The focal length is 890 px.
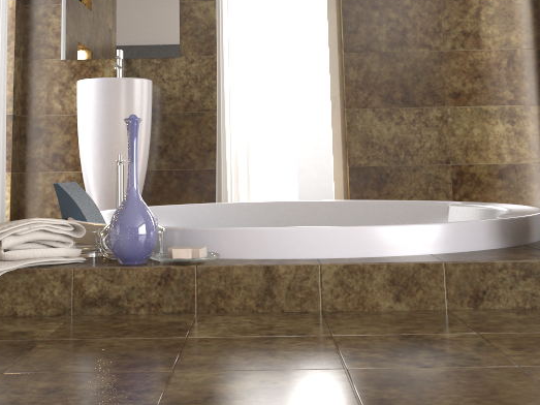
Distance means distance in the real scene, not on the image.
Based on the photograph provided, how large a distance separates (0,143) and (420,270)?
3223 mm

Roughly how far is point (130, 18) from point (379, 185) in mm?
1900

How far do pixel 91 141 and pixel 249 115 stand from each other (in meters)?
1.02

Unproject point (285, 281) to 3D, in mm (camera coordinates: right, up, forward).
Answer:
(40, -203, 2512)

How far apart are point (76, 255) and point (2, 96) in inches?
109

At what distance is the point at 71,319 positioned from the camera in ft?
8.01

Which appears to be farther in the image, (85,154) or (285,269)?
(85,154)

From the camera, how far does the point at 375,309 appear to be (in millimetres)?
2517

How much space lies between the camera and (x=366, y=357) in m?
1.94

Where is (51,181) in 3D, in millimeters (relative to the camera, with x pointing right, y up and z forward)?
(-1377, 131, 5686)

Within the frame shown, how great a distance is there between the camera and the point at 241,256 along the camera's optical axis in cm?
266

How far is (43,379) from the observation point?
1.78 m

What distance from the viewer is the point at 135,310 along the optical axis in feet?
8.23

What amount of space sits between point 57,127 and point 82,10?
76cm

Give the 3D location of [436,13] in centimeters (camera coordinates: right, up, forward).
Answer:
(107, 119, 567)

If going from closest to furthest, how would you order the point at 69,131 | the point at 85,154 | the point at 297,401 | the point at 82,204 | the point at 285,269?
the point at 297,401, the point at 285,269, the point at 82,204, the point at 85,154, the point at 69,131

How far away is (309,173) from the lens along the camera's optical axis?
8.28m

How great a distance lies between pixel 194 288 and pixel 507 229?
1.02m

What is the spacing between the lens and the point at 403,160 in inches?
225

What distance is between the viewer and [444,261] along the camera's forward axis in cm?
252

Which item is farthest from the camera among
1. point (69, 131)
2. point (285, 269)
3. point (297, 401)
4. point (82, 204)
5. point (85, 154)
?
point (69, 131)

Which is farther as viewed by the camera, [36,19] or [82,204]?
[36,19]

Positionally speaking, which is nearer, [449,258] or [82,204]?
[449,258]
